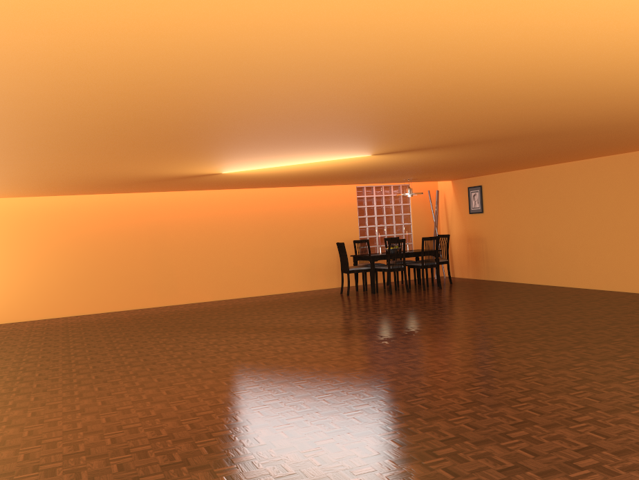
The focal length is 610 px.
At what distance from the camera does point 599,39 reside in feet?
7.84

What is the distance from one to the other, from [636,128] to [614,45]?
10.2ft

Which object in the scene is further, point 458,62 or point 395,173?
point 395,173

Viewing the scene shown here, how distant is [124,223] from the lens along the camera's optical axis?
29.9ft

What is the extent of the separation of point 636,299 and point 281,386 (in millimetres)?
4832

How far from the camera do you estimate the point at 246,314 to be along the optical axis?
7821mm

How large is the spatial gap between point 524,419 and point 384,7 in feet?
7.44

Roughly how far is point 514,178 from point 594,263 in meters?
1.92

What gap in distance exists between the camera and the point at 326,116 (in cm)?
366

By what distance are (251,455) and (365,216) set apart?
26.3 feet

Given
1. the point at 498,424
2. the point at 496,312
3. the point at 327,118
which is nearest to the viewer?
the point at 498,424

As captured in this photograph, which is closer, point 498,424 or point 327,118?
point 498,424

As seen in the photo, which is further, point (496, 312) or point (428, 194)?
point (428, 194)

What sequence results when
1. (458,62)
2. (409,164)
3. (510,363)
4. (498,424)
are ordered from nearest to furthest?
(458,62)
(498,424)
(510,363)
(409,164)

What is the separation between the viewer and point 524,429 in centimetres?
303

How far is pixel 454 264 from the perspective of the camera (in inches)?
432

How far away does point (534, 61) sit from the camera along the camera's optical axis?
2.67 meters

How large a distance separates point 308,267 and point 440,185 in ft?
9.68

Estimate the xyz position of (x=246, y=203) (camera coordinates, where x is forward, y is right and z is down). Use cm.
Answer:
(987, -117, -59)

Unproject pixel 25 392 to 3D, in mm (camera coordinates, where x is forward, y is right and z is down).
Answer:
(4438, -2141, 1110)

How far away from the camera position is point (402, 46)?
2302mm

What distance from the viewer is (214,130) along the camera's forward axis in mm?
3891

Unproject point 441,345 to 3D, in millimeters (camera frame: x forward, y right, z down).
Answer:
(5172, 1030, 887)
